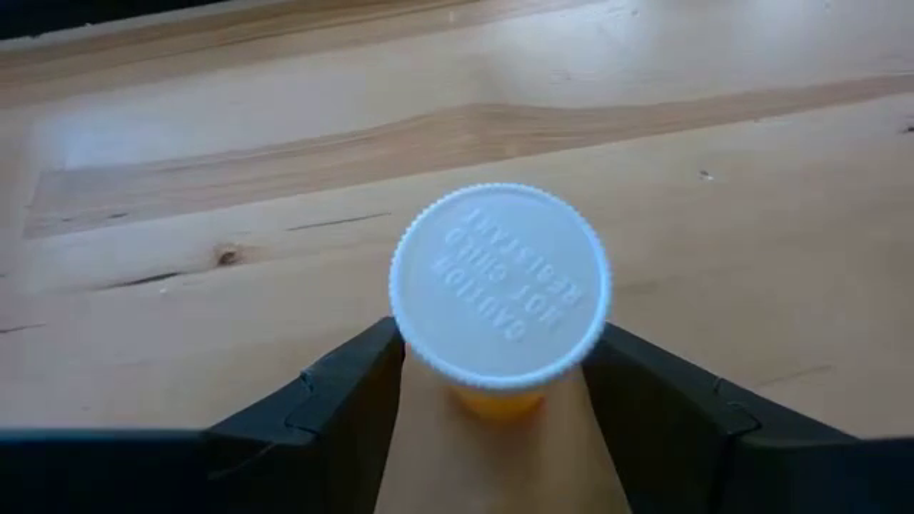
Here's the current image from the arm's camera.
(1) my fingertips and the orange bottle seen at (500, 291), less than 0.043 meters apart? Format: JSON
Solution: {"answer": false}
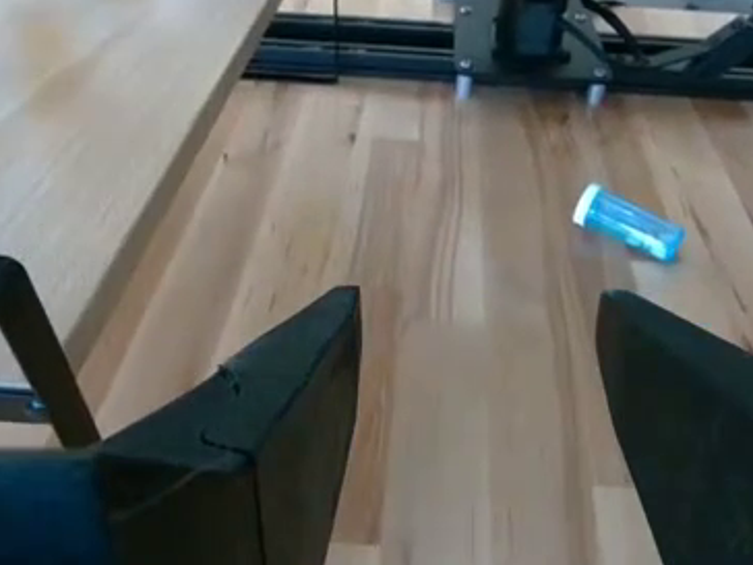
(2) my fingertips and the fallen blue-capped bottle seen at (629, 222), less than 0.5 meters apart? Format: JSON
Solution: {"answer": true}
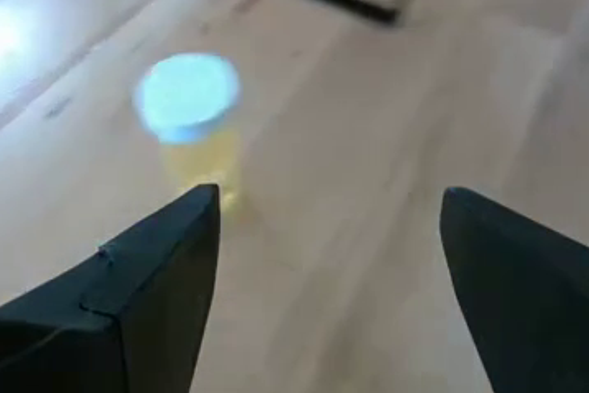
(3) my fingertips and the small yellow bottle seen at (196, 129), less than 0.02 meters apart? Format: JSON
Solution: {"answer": false}
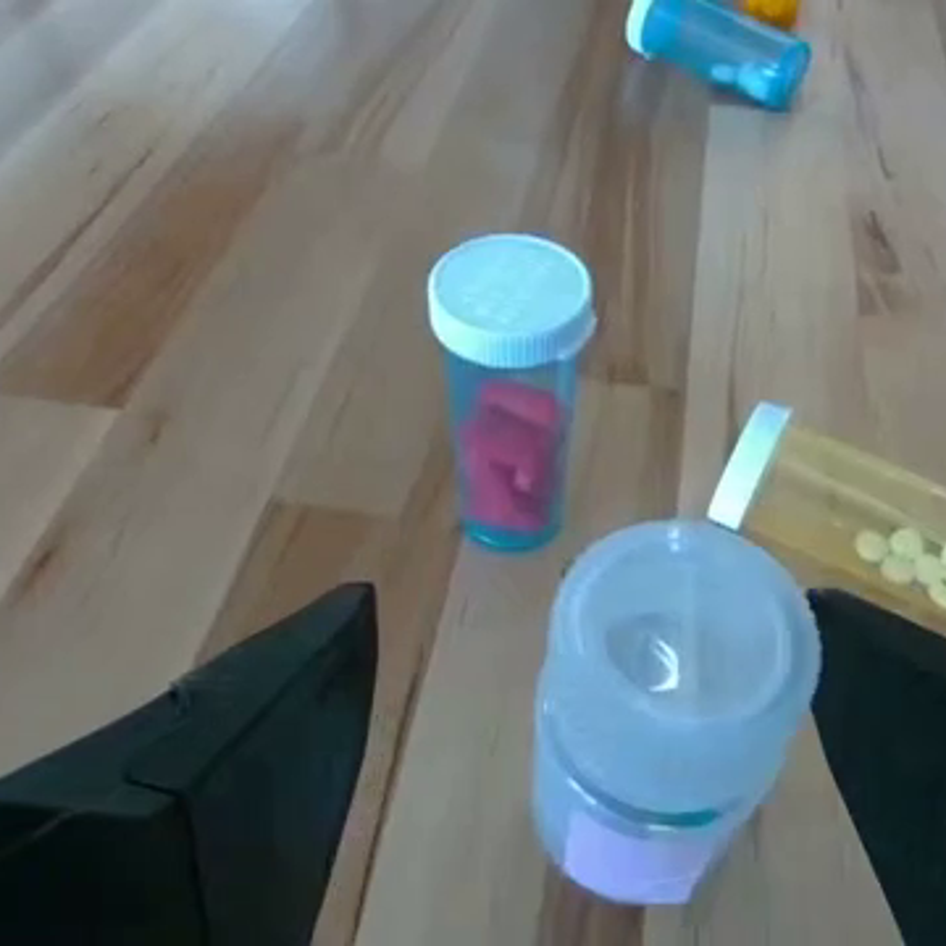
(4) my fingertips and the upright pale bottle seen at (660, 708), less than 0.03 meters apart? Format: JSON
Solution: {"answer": true}
